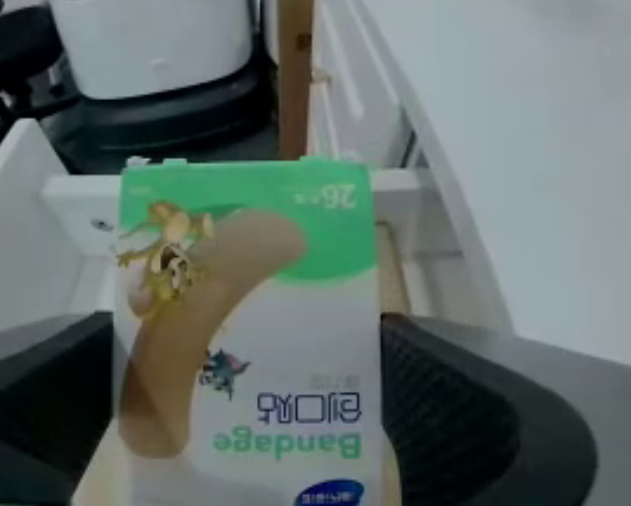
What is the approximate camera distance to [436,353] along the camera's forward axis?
72mm

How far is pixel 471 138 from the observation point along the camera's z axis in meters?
0.151

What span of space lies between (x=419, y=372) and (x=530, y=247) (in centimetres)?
7.8

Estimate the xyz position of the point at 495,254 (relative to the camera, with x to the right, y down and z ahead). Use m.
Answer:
(0.062, 0.003, 0.124)

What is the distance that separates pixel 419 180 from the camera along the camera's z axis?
19.9cm

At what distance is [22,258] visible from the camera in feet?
0.552

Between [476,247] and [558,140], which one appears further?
[558,140]

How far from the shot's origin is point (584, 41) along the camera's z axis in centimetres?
20.9

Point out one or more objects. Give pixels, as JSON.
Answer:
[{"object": "white dresser", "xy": [615, 171]}]

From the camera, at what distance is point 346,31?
11.32 inches

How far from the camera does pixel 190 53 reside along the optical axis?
839 mm

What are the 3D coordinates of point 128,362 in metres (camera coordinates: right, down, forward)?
(-0.045, 0.030, 0.085)

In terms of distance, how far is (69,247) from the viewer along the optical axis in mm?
217

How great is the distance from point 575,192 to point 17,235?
0.274 metres

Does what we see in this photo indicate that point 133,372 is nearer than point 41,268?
Yes

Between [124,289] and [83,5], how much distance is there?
974 millimetres

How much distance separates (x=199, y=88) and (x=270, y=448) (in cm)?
106.6

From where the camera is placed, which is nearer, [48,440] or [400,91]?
[48,440]
